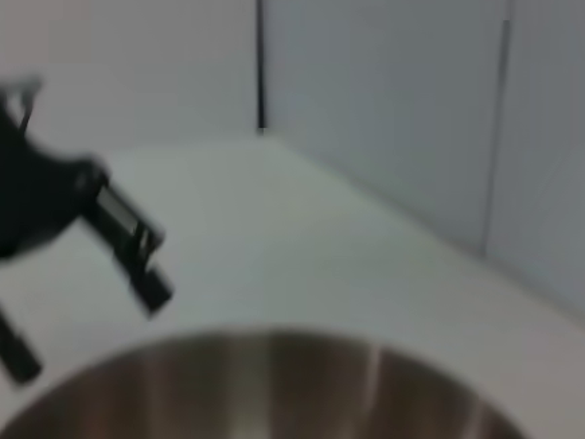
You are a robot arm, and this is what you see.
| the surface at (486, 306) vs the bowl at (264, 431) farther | The surface at (486, 306) |
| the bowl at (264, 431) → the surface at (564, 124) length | 31.5 cm |
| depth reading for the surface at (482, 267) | 68.5 cm |
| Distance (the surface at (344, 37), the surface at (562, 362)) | 41.3 cm |
